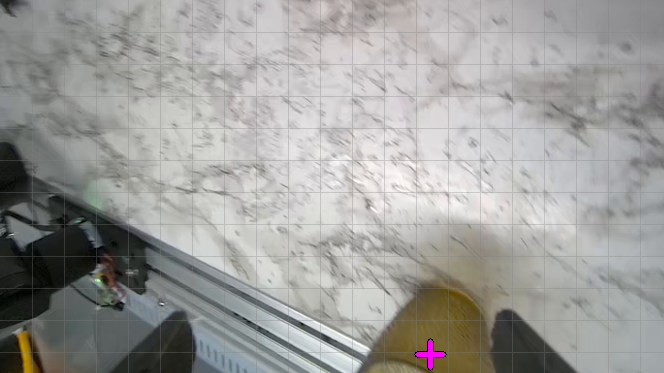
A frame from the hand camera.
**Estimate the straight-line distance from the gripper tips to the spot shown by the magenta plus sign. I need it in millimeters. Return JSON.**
{"answer_mm": 111}

